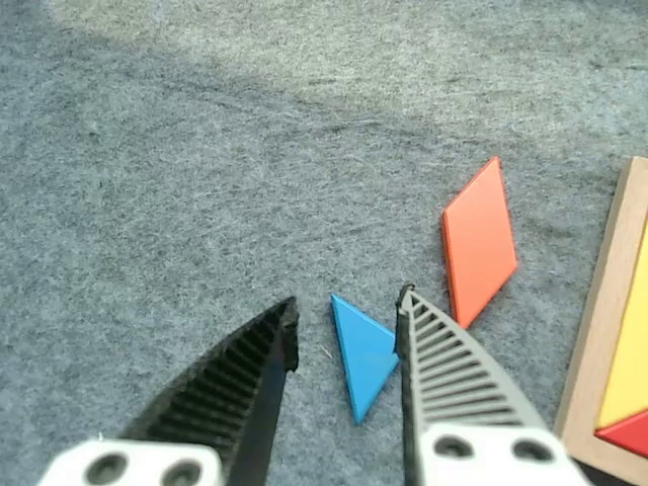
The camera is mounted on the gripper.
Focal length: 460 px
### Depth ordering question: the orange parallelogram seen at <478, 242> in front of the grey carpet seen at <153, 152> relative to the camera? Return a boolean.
True

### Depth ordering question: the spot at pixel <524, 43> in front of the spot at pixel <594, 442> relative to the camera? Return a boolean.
False

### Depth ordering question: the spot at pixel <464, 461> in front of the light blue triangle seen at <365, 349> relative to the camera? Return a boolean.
True

